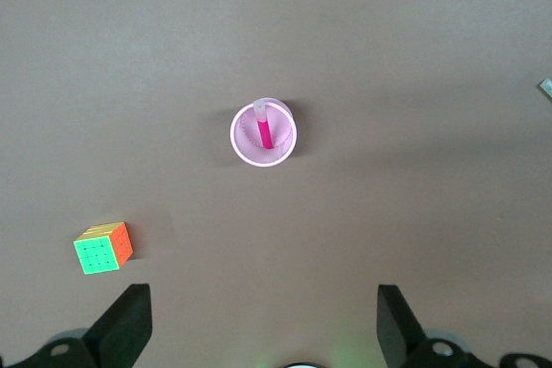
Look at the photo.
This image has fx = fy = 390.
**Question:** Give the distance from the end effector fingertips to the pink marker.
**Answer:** Distance is 38.5 centimetres.

